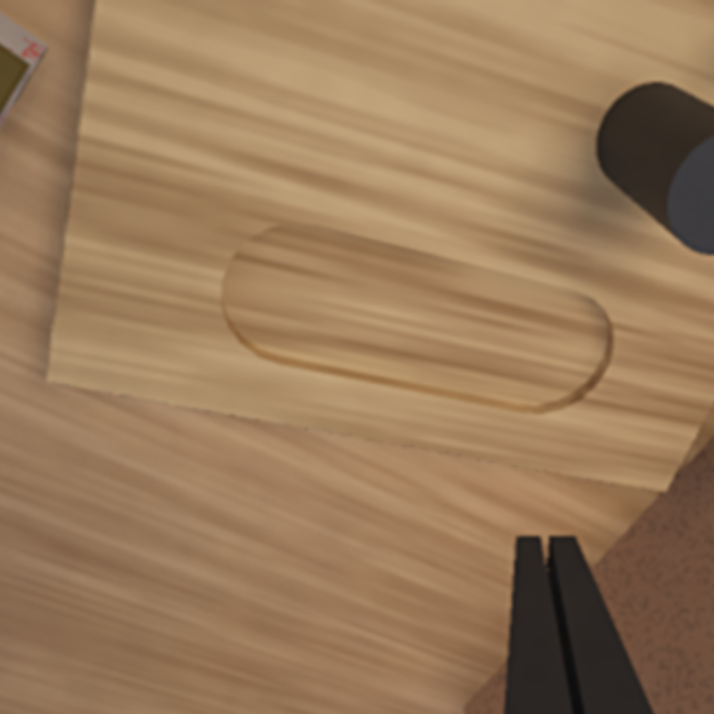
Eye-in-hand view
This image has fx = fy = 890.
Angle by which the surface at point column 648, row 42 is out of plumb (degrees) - 90°
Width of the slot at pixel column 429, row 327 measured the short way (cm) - 3 centimeters
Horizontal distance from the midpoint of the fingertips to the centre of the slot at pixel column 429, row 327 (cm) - 2 centimeters
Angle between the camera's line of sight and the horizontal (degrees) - 62°
